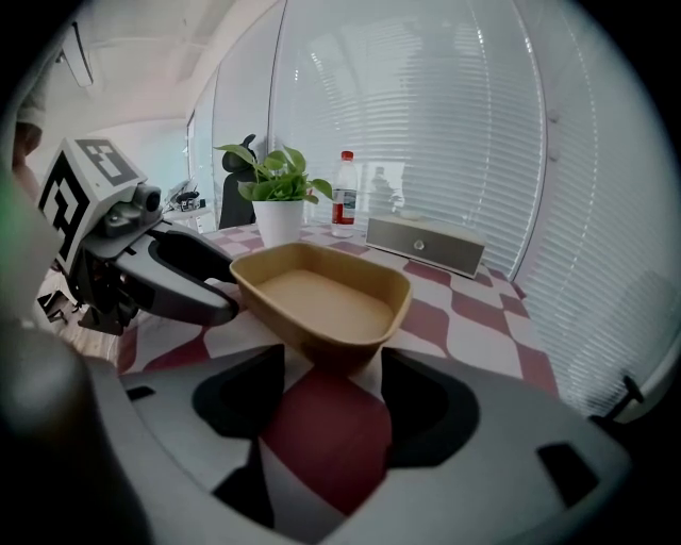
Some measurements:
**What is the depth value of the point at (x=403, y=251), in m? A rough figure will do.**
The camera is 0.32 m from the point at (x=403, y=251).

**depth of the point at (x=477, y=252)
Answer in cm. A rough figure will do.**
It's roughly 23 cm from the lens.

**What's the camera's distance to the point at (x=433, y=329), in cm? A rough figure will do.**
Around 15 cm.

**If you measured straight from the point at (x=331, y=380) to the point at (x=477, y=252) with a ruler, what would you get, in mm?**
That's roughly 309 mm.

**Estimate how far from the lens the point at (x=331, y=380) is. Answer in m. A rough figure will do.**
The point at (x=331, y=380) sits about 0.10 m away.

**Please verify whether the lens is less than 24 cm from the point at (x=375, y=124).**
no

